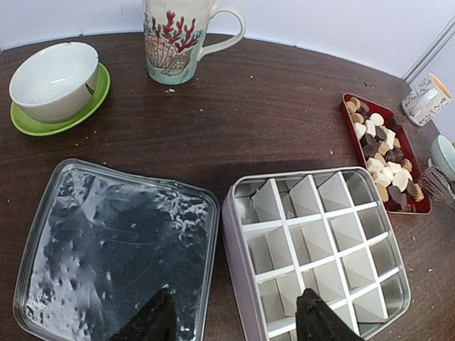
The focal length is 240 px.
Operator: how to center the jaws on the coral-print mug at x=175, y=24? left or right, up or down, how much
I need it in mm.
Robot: left by 69; up by 152
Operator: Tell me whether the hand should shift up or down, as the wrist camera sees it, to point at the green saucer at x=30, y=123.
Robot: up
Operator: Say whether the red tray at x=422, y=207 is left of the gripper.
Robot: no
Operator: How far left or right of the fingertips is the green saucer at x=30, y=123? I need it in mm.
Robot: left by 258
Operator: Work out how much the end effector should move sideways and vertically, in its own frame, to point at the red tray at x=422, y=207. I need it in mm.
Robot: right by 342; down by 103
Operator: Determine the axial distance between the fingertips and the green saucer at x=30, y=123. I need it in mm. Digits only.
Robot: 164
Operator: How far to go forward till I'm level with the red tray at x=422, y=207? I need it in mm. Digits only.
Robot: 229
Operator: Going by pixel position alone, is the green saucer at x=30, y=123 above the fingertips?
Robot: yes
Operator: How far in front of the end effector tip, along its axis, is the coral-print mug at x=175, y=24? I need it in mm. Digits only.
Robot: 219
